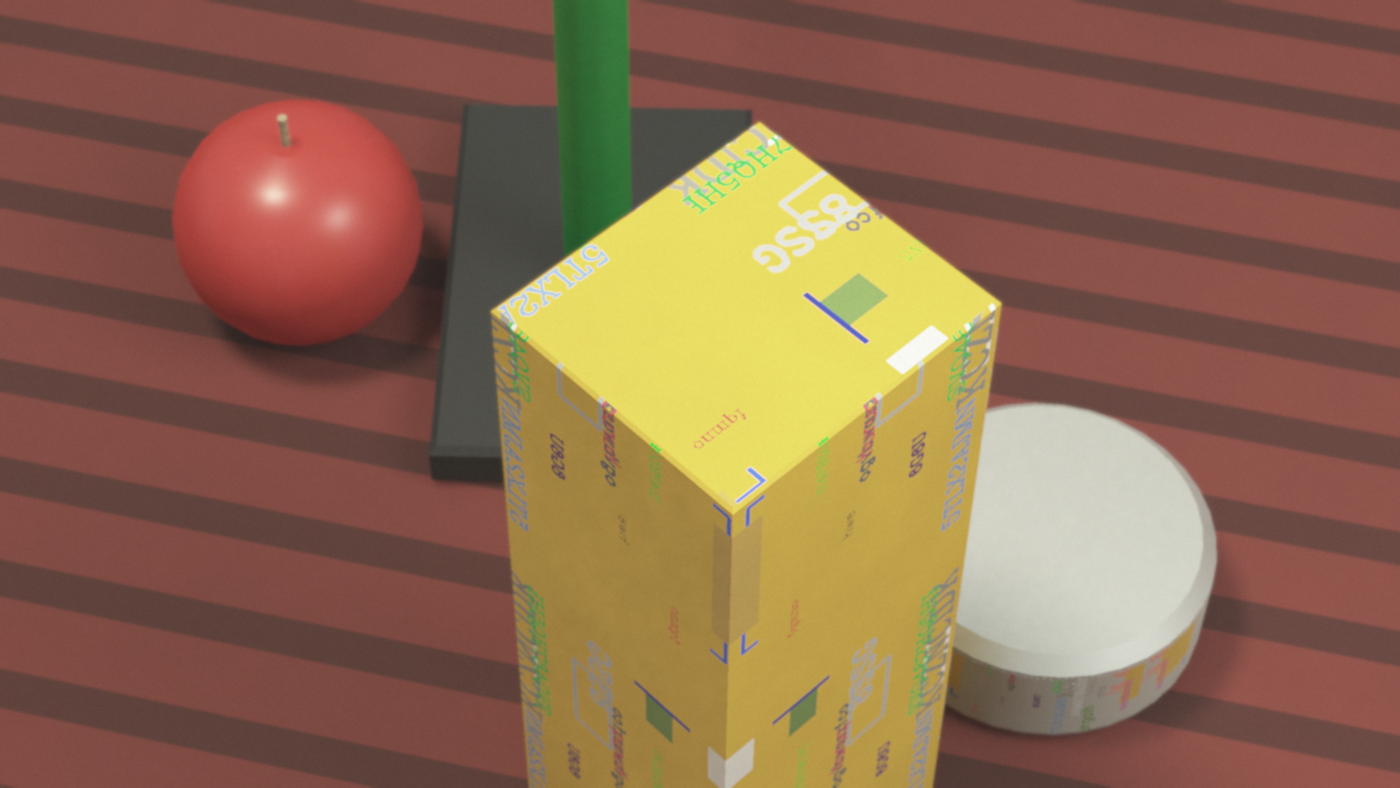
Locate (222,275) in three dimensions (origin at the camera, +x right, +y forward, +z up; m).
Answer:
(-0.128, 0.751, 0.032)

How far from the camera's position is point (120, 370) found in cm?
78.3

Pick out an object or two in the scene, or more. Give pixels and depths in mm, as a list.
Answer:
- can [1076, 573]: 700 mm

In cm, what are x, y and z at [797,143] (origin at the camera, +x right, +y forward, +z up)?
(2.9, 83.8, 7.5)

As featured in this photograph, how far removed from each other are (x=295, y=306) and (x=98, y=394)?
68mm

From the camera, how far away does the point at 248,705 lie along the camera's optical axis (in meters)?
0.716

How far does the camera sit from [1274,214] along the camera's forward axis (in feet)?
2.697

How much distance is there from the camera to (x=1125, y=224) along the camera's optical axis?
819mm

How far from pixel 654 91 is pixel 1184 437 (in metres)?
0.196

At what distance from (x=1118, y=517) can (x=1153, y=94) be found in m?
0.189

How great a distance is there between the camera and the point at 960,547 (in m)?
0.607

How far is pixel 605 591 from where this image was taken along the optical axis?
22.79 inches

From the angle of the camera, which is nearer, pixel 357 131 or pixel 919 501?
pixel 919 501

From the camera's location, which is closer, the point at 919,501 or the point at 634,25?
the point at 919,501

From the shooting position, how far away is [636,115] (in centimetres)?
82.4

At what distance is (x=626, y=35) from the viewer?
71.2cm

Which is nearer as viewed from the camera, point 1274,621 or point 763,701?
point 763,701

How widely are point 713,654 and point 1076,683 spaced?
0.162 metres
